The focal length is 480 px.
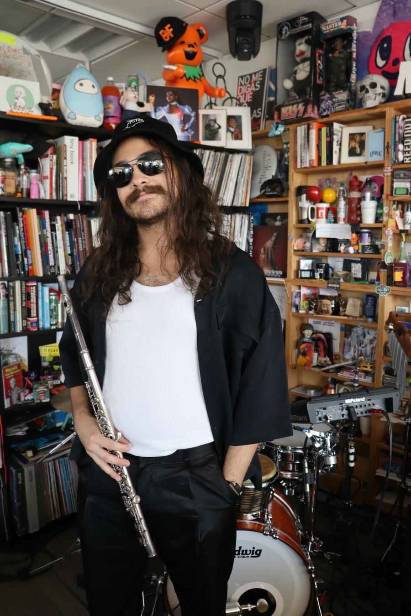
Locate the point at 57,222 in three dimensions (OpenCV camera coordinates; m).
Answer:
(-0.81, -0.47, 2.62)

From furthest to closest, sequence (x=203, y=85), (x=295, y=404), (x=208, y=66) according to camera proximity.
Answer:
(x=208, y=66) → (x=203, y=85) → (x=295, y=404)

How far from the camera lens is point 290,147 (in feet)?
10.0

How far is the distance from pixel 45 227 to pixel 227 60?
1952mm

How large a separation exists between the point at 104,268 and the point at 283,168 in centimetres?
207

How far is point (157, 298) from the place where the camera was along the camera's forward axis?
4.47 feet

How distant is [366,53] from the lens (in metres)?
2.78

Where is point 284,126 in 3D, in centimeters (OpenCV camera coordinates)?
(51, -116, 308)

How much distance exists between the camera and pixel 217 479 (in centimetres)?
132

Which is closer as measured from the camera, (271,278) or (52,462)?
(52,462)

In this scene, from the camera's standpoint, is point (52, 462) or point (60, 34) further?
point (60, 34)

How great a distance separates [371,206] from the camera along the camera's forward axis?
2.76m

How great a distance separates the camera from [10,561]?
243cm

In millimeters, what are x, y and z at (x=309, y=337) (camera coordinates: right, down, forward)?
(690, 196, 3193)

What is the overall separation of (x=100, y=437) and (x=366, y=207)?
2.11 meters

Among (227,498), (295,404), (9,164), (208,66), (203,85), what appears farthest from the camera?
(208,66)

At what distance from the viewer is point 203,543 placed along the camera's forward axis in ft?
4.24

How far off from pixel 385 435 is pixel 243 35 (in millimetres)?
2479

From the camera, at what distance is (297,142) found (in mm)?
3023

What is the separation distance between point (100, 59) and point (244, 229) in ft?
5.97

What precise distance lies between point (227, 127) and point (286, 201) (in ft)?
2.08

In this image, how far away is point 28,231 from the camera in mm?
2521

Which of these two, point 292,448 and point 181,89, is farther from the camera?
point 181,89
